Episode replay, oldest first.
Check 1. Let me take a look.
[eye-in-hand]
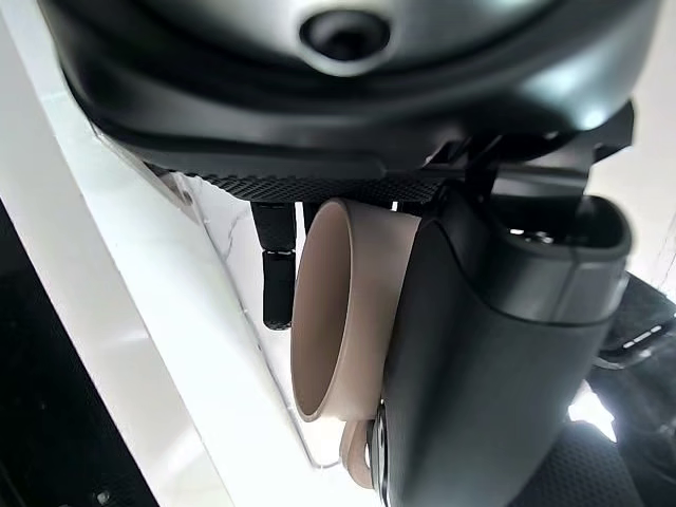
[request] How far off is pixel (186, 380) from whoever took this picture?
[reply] Approximately 244 millimeters.
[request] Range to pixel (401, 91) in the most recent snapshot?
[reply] Approximately 45 millimeters.
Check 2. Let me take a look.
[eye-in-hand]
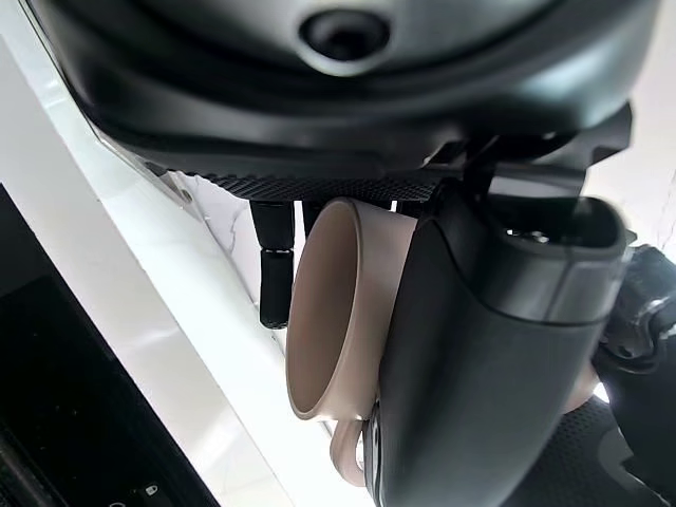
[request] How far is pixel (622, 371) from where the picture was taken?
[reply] Approximately 124 millimeters.
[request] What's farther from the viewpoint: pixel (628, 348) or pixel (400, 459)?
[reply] Pixel (628, 348).
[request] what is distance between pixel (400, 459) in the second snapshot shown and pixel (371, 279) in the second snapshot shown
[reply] Approximately 45 millimeters.
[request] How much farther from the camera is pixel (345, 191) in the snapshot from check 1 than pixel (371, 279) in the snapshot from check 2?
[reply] 20 millimeters.
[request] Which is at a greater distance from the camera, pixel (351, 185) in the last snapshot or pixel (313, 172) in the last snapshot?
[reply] Pixel (351, 185) in the last snapshot.
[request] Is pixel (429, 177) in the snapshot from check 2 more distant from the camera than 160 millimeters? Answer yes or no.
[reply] No.
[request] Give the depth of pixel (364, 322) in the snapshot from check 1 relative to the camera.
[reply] Approximately 86 millimeters.
